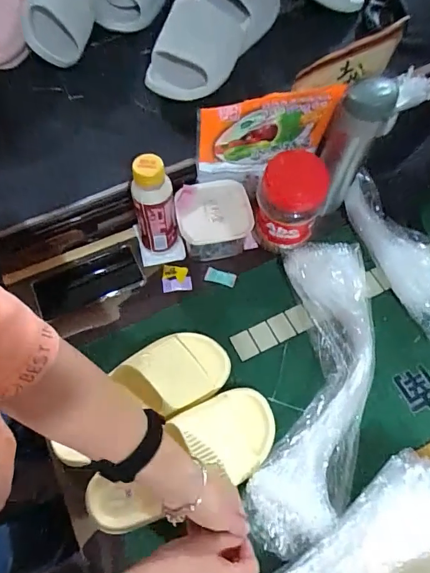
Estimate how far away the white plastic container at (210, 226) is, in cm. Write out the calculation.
Opposite edges: (210, 181), (223, 259)
True span ~ 12.2 cm
Apparent span = sqrt((223 - 210)**2 + (259 - 181)**2) = 79 px
Focal length ~ 420 px
Distance = focal length * true span / apparent span = 420 * 12.2 / 79 = 64.9 cm
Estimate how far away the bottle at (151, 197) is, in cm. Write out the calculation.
Opposite edges: (145, 153), (162, 252)
True span ~ 14.4 cm
Apparent span = sqrt((162 - 145)**2 + (252 - 153)**2) = 100 px
Distance = focal length * true span / apparent span = 420 * 14.4 / 100 = 60.5 cm
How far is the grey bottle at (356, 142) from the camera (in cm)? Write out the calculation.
Opposite edges: (398, 83), (320, 213)
True span ~ 22.2 cm
Apparent span = sqrt((398 - 320)**2 + (213 - 83)**2) = 152 px
Distance = focal length * true span / apparent span = 420 * 22.2 / 152 = 61.3 cm
